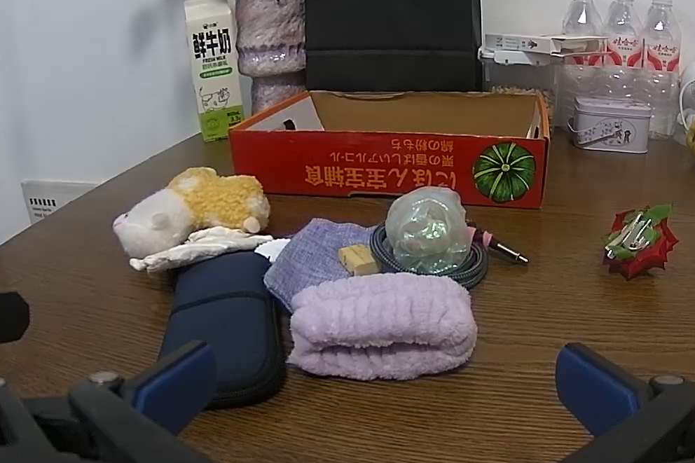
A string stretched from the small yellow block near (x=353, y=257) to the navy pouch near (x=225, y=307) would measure 11.5 centimetres.
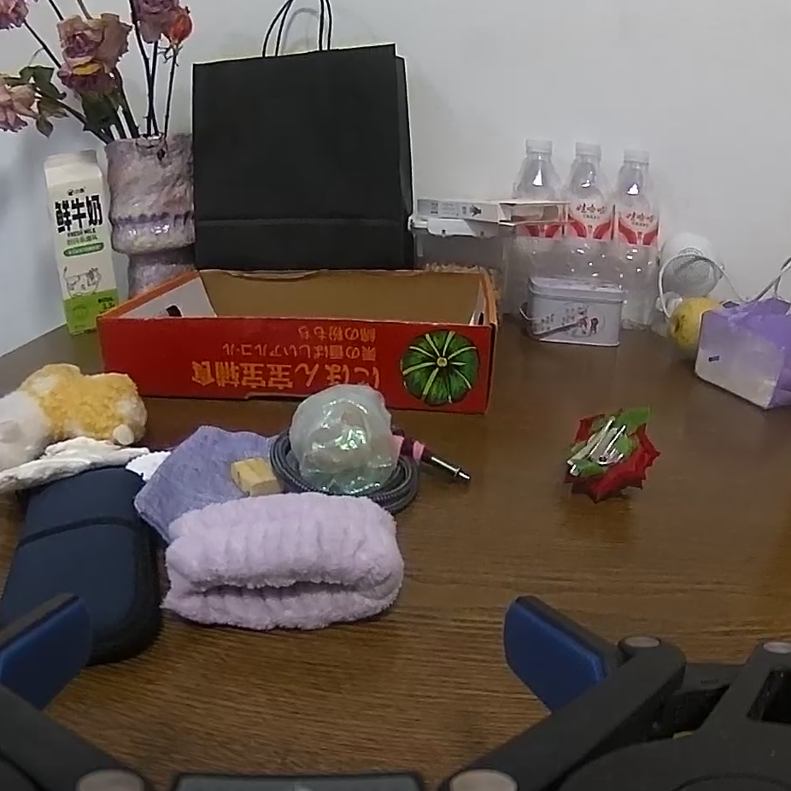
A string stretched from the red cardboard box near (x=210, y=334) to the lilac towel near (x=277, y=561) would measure 28.3 centimetres.
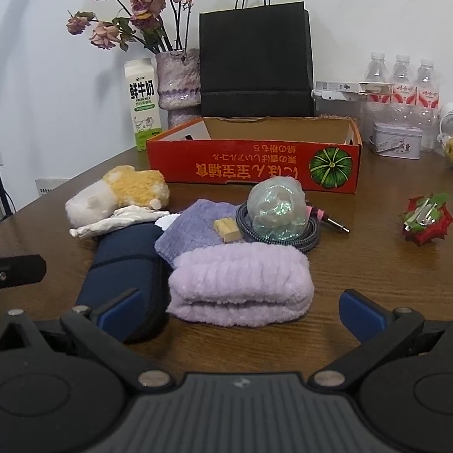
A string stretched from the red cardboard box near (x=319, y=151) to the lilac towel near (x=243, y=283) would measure 25.4 centimetres.
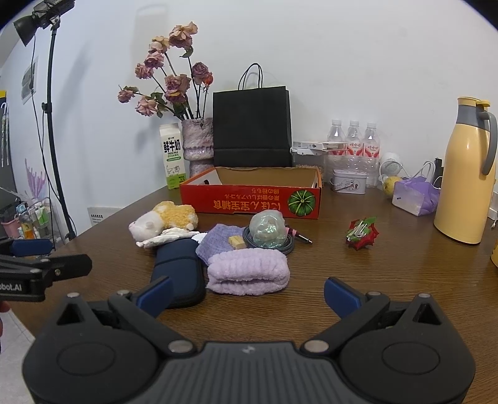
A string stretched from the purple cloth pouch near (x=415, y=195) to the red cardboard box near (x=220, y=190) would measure 48.6 centimetres.
